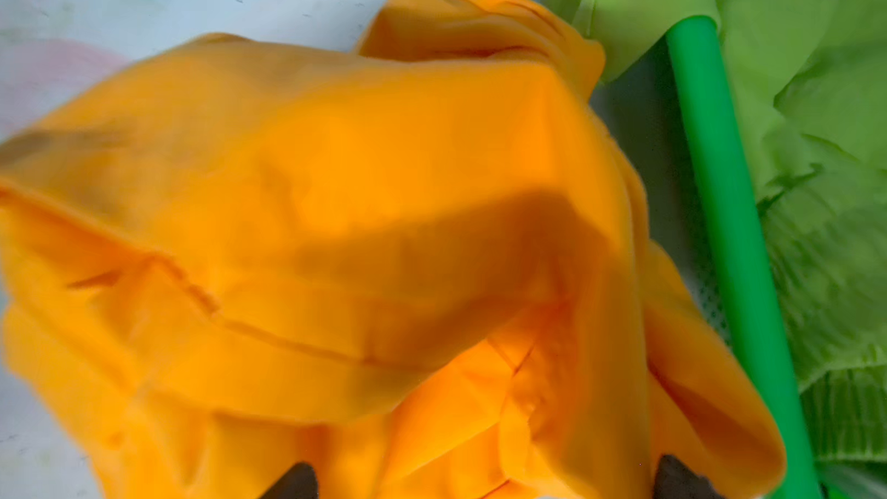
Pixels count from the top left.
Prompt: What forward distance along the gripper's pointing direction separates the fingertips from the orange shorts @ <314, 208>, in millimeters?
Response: 35 millimeters

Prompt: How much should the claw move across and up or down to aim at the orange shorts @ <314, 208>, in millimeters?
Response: left: 43 millimeters / up: 54 millimeters

